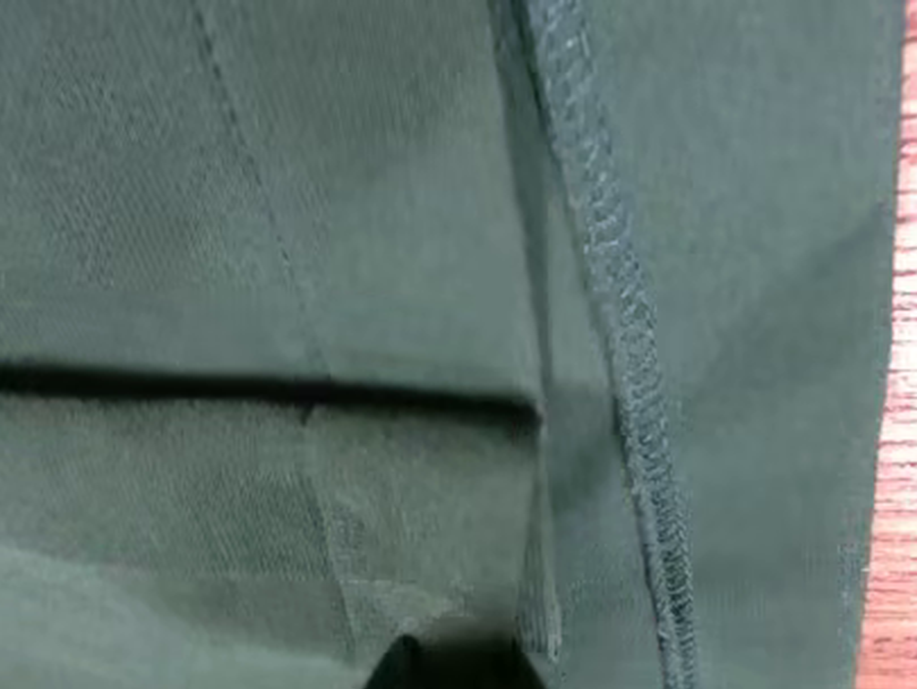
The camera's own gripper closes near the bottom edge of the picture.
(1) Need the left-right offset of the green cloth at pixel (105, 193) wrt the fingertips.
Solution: Something like 32 mm left.
